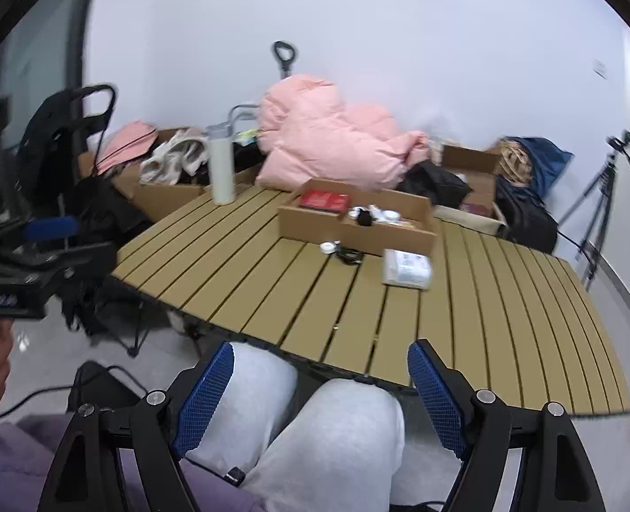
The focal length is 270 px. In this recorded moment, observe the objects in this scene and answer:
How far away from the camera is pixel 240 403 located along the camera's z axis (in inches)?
10.77

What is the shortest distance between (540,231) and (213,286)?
101.1 cm

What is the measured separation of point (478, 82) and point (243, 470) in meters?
1.38

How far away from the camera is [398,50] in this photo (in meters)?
0.86

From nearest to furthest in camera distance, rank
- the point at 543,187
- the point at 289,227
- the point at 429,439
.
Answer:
the point at 289,227
the point at 429,439
the point at 543,187

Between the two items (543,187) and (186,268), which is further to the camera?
(543,187)

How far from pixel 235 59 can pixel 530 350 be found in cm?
156.0

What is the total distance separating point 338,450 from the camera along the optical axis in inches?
8.59

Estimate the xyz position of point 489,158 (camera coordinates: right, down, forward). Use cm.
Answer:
(53.7, -30.9, 67.4)

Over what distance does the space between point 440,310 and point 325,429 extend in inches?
10.47

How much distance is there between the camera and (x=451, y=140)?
969 mm

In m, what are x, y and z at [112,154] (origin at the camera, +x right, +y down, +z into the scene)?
(-1.098, -0.562, 1.091)

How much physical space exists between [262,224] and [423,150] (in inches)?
20.23

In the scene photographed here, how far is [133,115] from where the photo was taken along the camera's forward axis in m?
1.35

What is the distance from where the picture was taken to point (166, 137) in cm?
134.7

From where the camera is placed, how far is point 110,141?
113.2cm

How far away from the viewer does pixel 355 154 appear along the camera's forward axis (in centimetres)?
67.4

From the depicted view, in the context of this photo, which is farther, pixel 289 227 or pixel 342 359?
pixel 289 227

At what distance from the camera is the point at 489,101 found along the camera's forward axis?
835mm

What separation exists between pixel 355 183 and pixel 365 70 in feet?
2.16

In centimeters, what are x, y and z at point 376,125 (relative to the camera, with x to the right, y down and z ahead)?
(23.5, -50.5, 94.2)

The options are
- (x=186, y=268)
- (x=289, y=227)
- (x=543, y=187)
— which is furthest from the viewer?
(x=543, y=187)

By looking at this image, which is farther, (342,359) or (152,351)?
(152,351)
